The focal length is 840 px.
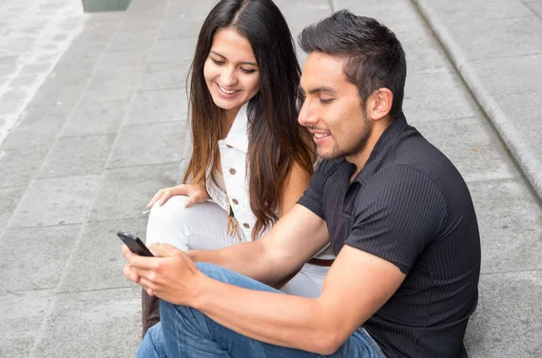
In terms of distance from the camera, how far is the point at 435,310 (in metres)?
2.47

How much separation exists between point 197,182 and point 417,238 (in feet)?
4.84

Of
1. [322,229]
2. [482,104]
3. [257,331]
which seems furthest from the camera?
[482,104]

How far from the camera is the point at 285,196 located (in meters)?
3.28

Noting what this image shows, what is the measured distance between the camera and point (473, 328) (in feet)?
10.3

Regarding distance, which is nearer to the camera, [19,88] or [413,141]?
[413,141]

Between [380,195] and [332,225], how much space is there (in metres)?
0.43

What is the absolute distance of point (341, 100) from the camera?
99.6 inches

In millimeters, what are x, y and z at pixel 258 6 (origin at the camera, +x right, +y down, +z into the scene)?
(-50, -670, 3245)

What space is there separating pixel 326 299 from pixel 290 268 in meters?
0.70

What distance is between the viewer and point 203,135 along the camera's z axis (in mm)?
3549

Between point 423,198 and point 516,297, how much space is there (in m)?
1.27

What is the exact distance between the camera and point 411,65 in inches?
249

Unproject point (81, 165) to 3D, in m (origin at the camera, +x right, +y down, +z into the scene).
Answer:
(-1.32, -0.09, 5.85)

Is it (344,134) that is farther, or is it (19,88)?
(19,88)

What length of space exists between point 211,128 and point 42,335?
1.26m

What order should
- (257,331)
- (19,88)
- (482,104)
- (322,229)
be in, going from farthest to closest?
(19,88) > (482,104) > (322,229) > (257,331)

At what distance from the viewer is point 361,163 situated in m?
2.62

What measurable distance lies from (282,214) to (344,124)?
2.80 feet

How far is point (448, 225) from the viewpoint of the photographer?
7.71 feet

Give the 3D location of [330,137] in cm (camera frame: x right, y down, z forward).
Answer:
(18, -13, 260)

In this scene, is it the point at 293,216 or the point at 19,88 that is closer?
the point at 293,216

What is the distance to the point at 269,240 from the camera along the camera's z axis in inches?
117
